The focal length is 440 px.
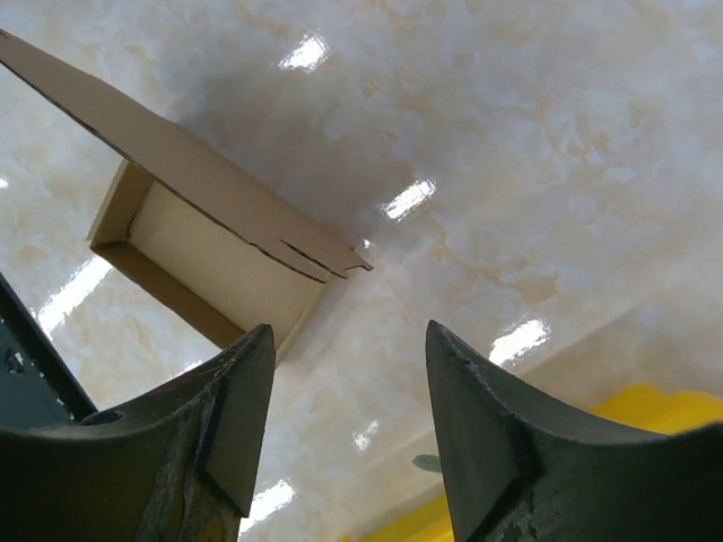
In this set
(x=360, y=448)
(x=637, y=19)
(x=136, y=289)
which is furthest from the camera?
(x=136, y=289)

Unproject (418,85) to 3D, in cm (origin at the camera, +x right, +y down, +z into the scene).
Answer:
(2.9, -9.6, 22.4)

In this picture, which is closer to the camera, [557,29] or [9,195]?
[557,29]

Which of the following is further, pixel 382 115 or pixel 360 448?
pixel 360 448

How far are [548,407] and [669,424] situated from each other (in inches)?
4.48

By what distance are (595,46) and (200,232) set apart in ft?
0.750

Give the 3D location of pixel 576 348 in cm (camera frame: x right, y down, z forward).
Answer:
(10.9, 3.7, 22.3)

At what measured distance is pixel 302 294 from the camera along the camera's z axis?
25.4 cm

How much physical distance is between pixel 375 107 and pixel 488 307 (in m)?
0.120

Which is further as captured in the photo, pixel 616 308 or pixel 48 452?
pixel 616 308

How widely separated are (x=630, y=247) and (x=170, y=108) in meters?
0.261

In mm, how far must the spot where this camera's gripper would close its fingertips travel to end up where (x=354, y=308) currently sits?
99

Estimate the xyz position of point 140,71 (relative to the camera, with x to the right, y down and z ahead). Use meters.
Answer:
(-0.131, -0.120, 0.260)

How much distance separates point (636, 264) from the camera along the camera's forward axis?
0.212m

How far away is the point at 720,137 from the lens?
0.197 m

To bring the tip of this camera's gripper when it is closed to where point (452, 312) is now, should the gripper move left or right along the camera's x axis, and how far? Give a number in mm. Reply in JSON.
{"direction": "right", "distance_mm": 52}

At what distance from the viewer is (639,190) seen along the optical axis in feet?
0.680

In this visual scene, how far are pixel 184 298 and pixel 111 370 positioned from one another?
0.086 m

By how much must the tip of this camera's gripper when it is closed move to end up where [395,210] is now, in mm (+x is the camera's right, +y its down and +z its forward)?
(22, -54, 86)

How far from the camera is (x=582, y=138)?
0.210 m

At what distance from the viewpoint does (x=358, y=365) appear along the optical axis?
25.1cm

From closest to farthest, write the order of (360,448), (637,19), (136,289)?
(637,19), (360,448), (136,289)

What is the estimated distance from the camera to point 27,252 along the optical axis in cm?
29.7

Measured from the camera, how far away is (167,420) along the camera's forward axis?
0.071 metres

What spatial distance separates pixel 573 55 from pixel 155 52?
0.227m

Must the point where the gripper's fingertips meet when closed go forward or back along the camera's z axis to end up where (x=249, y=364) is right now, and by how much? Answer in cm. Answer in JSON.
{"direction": "back", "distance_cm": 3.7}

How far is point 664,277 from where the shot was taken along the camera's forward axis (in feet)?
0.687
